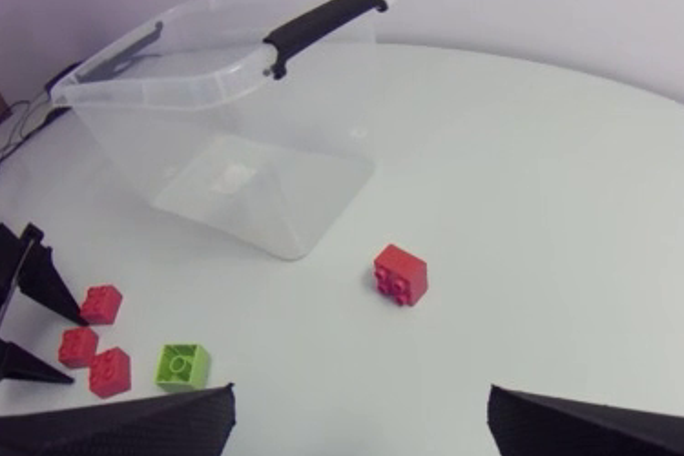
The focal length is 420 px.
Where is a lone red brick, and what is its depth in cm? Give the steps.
Location: (402, 274)
Edge pixels: (375, 264), (426, 290)
Apparent size = sqrt((426 - 375)^2 + (290 - 264)^2) = 57 px
True size: about 4.0 cm
Distance = focal length * true size / apparent size = 420 * 4.0 / 57 = 29.5 cm
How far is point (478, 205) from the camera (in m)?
0.341
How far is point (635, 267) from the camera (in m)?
0.281
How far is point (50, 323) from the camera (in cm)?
34.2
